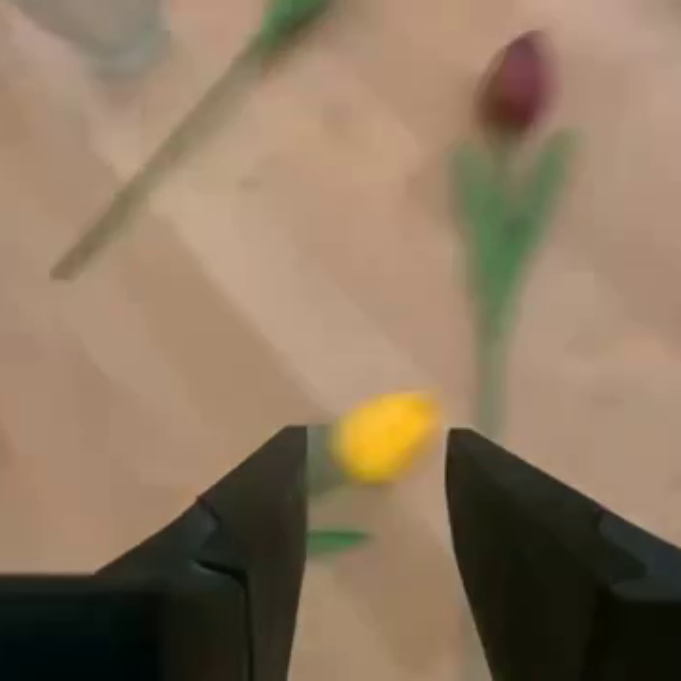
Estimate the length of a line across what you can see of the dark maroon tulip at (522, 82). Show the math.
Actual size ≈ 3.3 cm
Endpoints: (486, 75), (551, 88)
Apparent size = √((551 − 486)² + (88 − 75)²) = 66 px
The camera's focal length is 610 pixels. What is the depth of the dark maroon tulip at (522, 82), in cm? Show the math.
Distance from the camera = focal length × actual size ÷ apparent size = 610 × 3.3 ÷ 66 = 30.5 cm
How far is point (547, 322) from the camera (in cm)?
29.7
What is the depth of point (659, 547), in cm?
6.5
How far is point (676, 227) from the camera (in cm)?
29.9
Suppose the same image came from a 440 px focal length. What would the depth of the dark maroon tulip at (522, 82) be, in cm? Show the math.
Distance from the camera = focal length × actual size ÷ apparent size = 440 × 3.3 ÷ 66 = 22.0 cm
